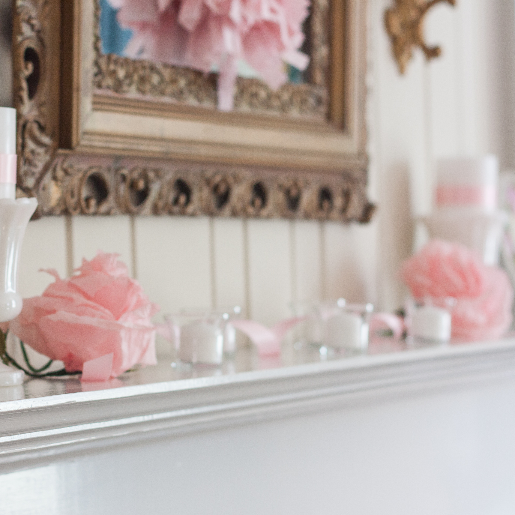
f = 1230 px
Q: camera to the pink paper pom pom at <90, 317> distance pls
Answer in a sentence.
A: It's about 0.994 metres away.
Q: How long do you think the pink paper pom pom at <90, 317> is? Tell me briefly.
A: Maybe 0.119 metres.
